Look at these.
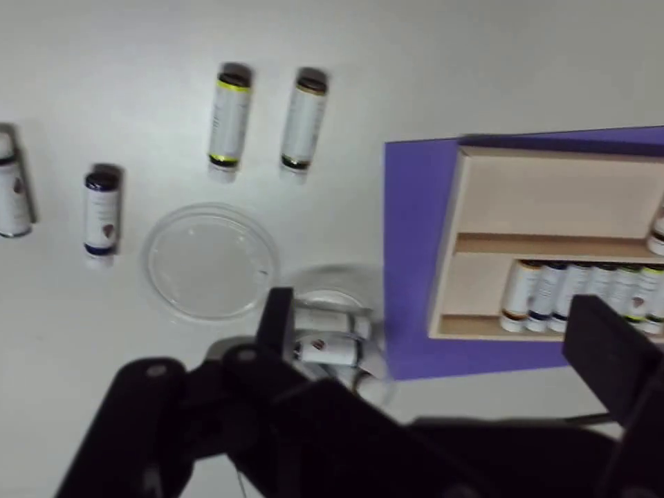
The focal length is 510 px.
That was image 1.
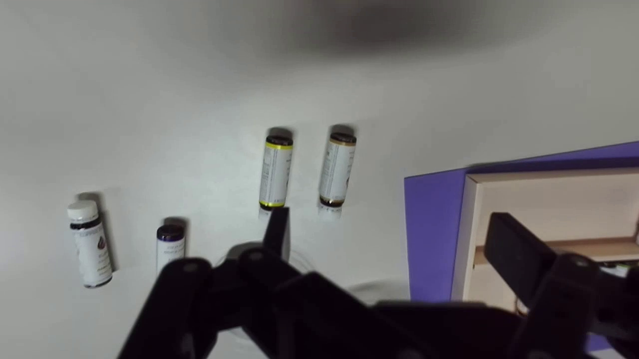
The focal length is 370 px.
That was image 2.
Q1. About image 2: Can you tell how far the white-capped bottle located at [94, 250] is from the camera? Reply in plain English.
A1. In camera coordinates, the white-capped bottle located at [94, 250] has a depth of 32.2 cm.

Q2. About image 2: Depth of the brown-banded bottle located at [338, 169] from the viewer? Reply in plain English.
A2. The depth of the brown-banded bottle located at [338, 169] is 32.9 cm.

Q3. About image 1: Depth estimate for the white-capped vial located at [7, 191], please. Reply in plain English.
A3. The white-capped vial located at [7, 191] appears at a camera distance of 38.0 cm.

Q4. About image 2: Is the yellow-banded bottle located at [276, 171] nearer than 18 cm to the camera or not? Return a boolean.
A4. False

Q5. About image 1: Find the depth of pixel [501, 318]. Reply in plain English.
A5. The z-distance from the camera to pixel [501, 318] is 49.2 cm.

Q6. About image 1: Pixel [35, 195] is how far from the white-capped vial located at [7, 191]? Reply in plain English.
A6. distance from the white-capped vial located at [7, 191] to pixel [35, 195] is roughly 2.8 cm

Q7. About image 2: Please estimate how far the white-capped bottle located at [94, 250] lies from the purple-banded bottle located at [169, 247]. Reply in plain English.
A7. The estimated distance from the purple-banded bottle located at [169, 247] to the white-capped bottle located at [94, 250] is 6.3 cm.

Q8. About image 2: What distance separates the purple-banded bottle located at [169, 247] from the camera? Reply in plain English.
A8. Looking through the camera, the purple-banded bottle located at [169, 247] is about 33.3 cm away.

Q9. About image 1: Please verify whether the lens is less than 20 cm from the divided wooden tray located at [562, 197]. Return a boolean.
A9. False

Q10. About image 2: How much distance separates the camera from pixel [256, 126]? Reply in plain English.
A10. The camera sees pixel [256, 126] at a depth of 32.3 cm.

